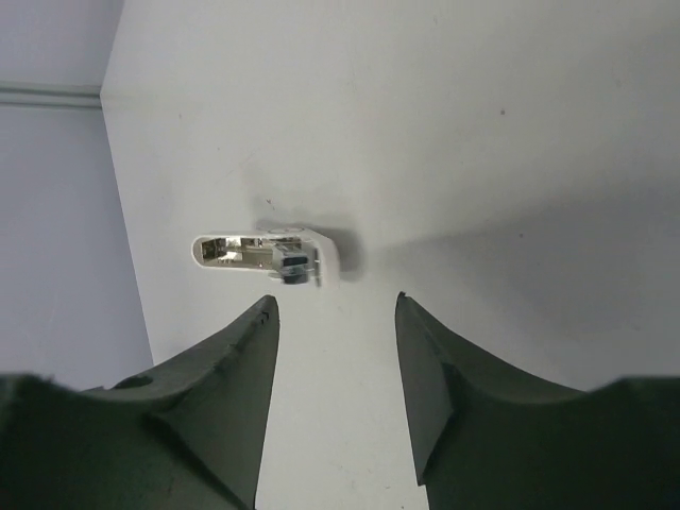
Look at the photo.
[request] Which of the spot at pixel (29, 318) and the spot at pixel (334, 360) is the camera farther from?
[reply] spot at pixel (29, 318)
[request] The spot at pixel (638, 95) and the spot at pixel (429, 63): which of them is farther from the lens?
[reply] spot at pixel (429, 63)
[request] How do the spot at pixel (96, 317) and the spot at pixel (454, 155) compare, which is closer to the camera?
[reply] spot at pixel (454, 155)
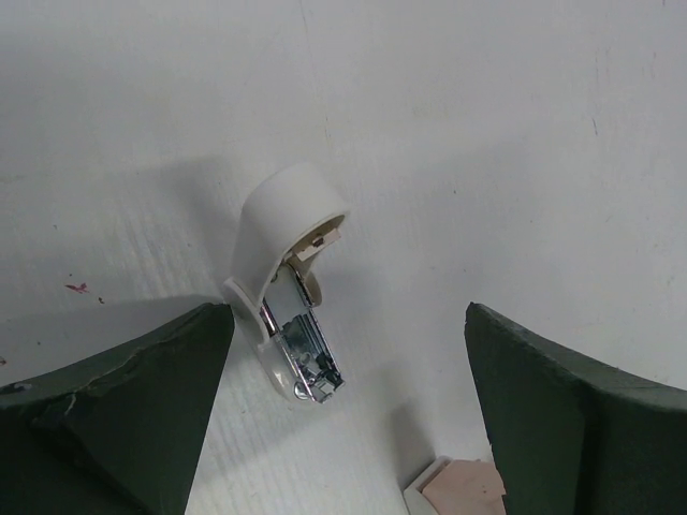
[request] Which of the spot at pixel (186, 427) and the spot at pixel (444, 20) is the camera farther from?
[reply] spot at pixel (444, 20)
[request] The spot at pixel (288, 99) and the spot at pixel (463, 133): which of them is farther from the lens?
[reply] spot at pixel (463, 133)
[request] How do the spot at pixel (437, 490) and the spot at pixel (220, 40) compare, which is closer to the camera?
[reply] spot at pixel (220, 40)
